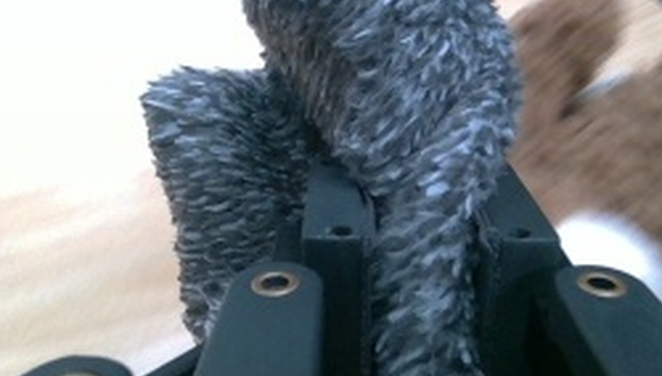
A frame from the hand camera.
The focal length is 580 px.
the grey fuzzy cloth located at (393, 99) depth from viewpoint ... 9.7 centimeters
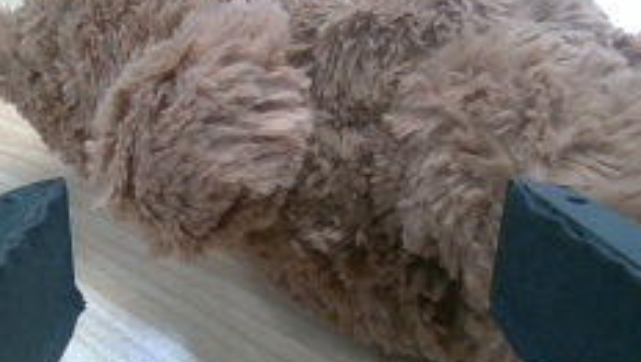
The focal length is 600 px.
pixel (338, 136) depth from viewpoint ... 14.9 centimeters
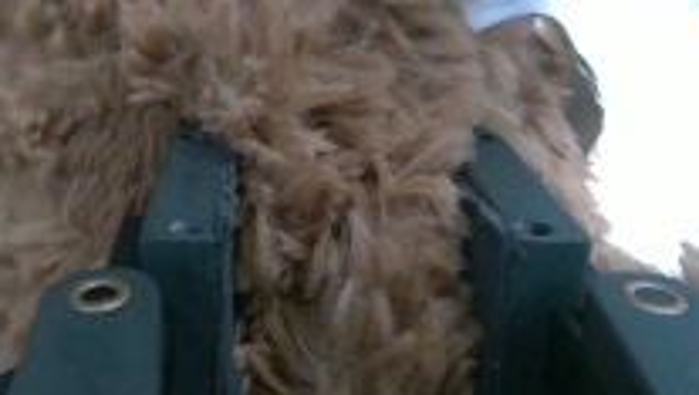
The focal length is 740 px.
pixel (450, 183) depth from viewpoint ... 8.4 centimeters
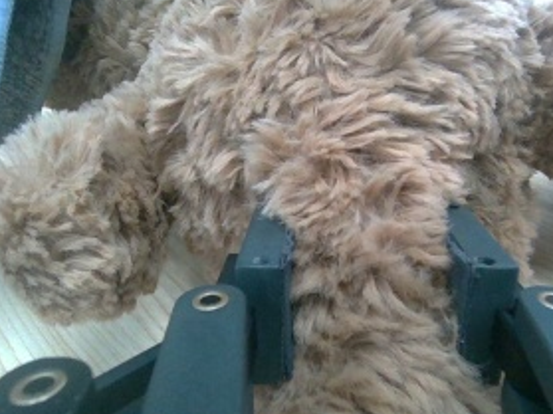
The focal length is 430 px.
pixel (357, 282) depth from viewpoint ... 8.0 centimeters
